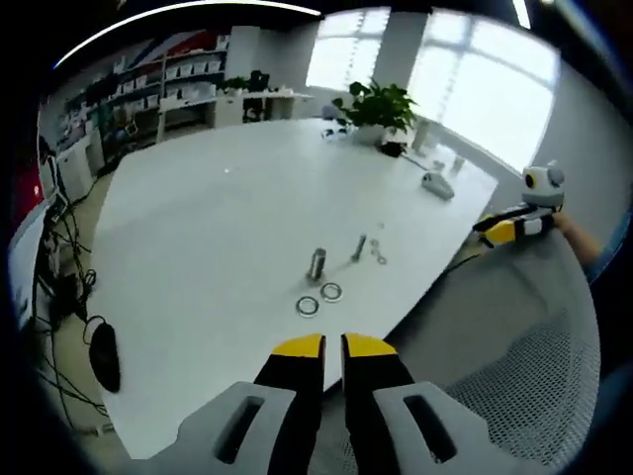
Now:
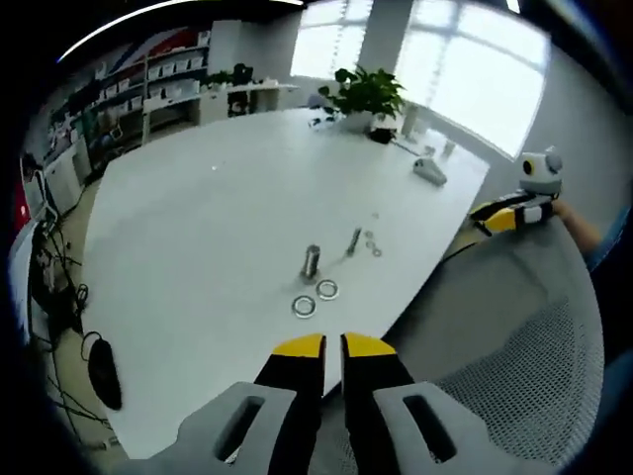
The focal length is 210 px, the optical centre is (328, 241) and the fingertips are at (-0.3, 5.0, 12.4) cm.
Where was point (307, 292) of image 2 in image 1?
[311, 293]
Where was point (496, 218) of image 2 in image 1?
[496, 229]
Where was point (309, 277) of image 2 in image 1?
[314, 279]
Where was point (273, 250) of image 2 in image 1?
[281, 252]
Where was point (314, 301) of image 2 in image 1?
[317, 302]
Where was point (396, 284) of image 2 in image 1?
[398, 291]
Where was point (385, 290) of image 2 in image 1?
[387, 296]
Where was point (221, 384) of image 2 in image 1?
[220, 385]
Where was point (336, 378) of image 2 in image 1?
[336, 377]
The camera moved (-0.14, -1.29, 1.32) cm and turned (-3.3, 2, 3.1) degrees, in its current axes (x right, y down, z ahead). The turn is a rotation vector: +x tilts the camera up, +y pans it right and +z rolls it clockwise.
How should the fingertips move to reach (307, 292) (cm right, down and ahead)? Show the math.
Match in image 1: (311, 293)
Lens distortion: small
With the camera's turn undone = (311, 293) rotated by (3.3, -2, -3.1) degrees = (306, 282)
Disparity in y = 282 - 292 = -10 px
Pixels from centre = 282 - 241 = 41 px
Depth = (focal length * move down - pixels from centre * move ahead) / disparity = (210 * (-1.29) - 41 * 1.32) / (-10) = (-270.9 - 54.12) / (-10) = -325.02 / (-10) = 32.5 cm
Right of the camera ≈ -3.4 cm
Down from the camera ≈ 8.1 cm
Offset = (right, down, depth) - fingertips = (-3.4, 8.1, 32.5) - (-0.3, 5.0, 12.4) = (-3.1, 3.1, 20.1) cm
Would closing now pinch that exact spot? no
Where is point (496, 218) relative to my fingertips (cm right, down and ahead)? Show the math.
Match in image 1: (496, 229)
Lens distortion: too large to triangulate
Estimated depth ≈ 21.7 cm
Right of the camera ≈ 22.8 cm
Down from the camera ≈ -3.2 cm
Offset = (right, down, depth) - fingertips = (22.8, -3.2, 21.7) - (-0.3, 5.0, 12.4) = (23.1, -8.2, 9.3) cm
Would closing now pinch that exact spot? no
